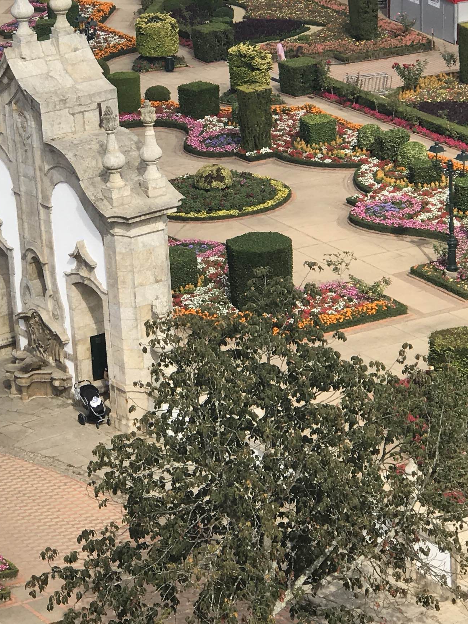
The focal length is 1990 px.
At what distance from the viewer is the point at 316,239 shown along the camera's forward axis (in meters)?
51.7

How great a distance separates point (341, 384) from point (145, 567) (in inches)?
147

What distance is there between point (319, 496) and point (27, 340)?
15807 millimetres

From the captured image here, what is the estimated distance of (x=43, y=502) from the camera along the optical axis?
124ft

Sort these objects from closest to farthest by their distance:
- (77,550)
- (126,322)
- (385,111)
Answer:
1. (77,550)
2. (126,322)
3. (385,111)

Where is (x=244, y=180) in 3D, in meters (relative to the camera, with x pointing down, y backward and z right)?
(-3.67, -55.62, 0.28)

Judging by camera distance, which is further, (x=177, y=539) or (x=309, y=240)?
(x=309, y=240)

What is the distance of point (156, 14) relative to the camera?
68595 mm

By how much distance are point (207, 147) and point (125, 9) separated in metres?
18.7

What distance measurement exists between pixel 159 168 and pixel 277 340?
12.7 meters

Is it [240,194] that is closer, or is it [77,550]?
[77,550]

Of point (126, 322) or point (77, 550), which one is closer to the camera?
point (77, 550)

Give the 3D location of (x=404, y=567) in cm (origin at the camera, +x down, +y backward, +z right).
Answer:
(363, -2881, 242)

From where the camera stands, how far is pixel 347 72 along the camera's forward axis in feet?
219

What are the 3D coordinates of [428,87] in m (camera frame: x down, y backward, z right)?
(-7.17, -63.81, 6.21)

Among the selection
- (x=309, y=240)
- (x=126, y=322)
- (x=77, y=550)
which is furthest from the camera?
(x=309, y=240)

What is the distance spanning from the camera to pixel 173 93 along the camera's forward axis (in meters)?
65.6

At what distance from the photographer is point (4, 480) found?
127ft

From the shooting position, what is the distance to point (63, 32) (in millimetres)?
40197

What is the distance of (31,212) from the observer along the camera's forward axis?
136 feet

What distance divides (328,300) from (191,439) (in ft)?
63.7

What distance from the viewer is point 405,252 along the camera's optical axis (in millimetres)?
50697

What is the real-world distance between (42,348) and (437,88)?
25134 mm
